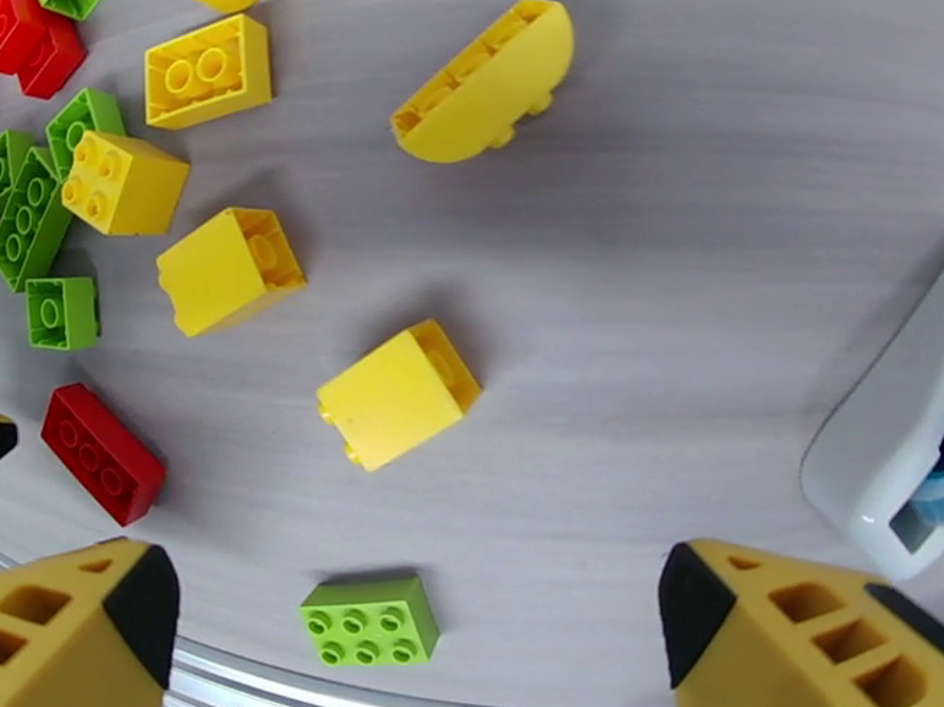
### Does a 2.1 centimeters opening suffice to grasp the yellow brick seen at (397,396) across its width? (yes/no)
No

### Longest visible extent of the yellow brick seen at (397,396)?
Around 4.7 centimeters

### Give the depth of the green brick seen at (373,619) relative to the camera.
Around 20.5 centimeters

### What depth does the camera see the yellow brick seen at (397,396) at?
Around 18.4 centimeters

